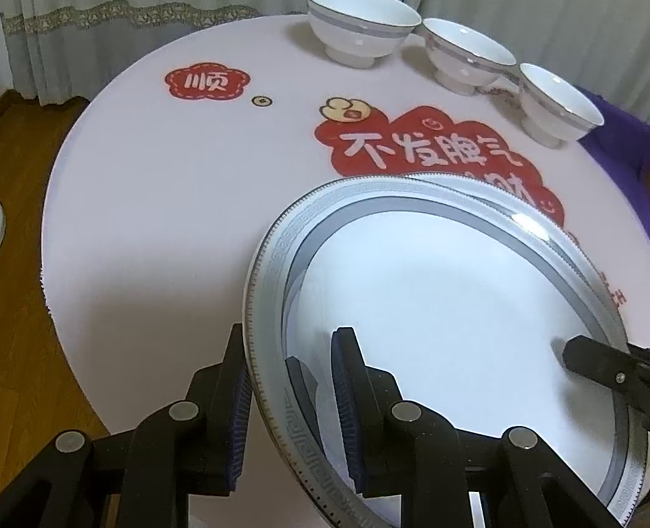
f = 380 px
Looking at the surface at [304, 401] and the surface at [376, 425], the one further back is the surface at [304, 401].
The surface at [170, 69] sits 33 cm from the camera.
From the viewpoint of this photo, the surface at [38, 147] is 111 cm away.
